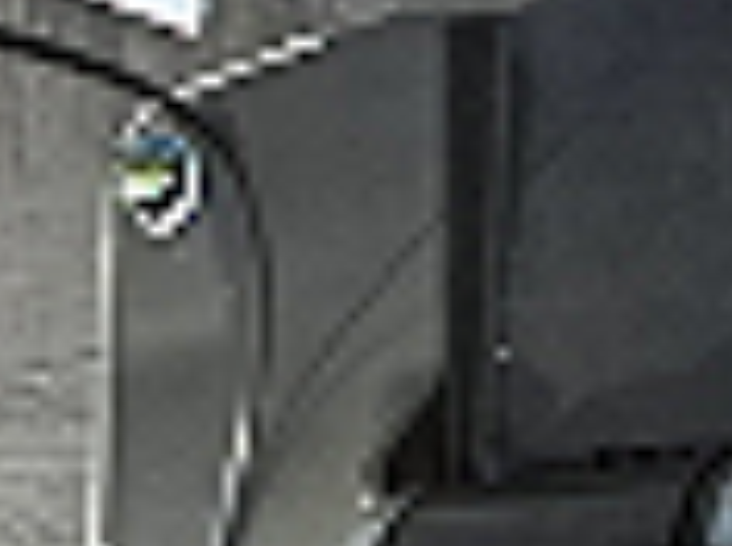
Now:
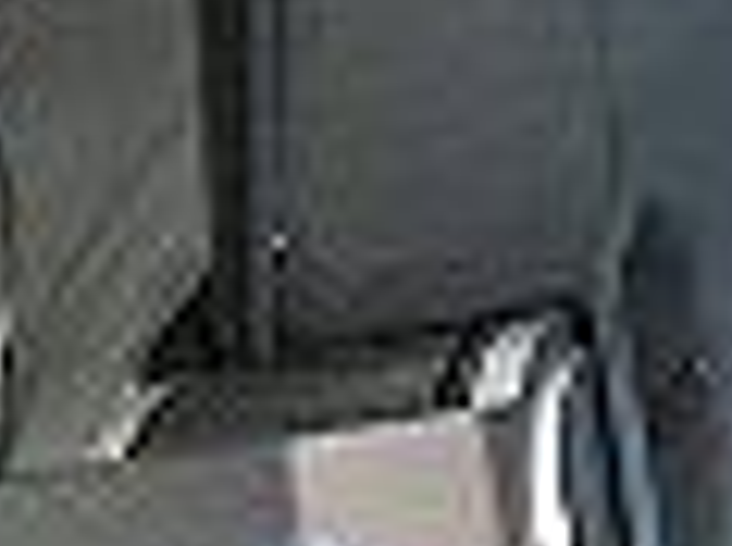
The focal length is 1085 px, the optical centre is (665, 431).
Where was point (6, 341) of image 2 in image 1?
[249, 443]
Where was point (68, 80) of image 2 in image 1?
[322, 196]
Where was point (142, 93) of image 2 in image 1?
[390, 211]
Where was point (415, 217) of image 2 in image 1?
[639, 337]
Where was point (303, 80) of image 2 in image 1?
[537, 201]
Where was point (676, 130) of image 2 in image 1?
out of view
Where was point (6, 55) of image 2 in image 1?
[273, 170]
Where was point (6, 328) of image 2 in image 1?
[249, 430]
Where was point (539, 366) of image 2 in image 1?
out of view
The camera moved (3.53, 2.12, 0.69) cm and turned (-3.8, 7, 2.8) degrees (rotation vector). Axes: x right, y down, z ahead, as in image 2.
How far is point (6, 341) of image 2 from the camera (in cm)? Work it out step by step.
Same point in image 1: (249, 443)
Lens distortion: small
Without the rotation = (249, 443) rotated by (3.8, -7, -2.8) degrees = (88, 394)
Parallax in x = 88 - 6 = 82 px
Pixels from centre = 88 - 665 = -577 px
Depth = (focal length · move right - pixels from centre · move ahead) / parallax = (1085 · 3.53 - (-577) · 0.69) / 82 = (3830.05 - (-398.13)) / 82 = 4228.18 / 82 = 51.6 cm
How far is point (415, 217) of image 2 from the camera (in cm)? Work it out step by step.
Same point in image 1: (639, 337)
Lens distortion: small
Without the rotation = (639, 337) rotated by (3.8, -7, -2.8) degrees = (498, 267)
Parallax in x = 498 - 415 = 83 px
Pixels from centre = 498 - 665 = -167 px
Depth = (focal length · move right - pixels from centre · move ahead) / parallax = (1085 · 3.53 - (-167) · 0.69) / 83 = (3830.05 - (-115.23)) / 83 = 3945.28 / 83 = 47.5 cm
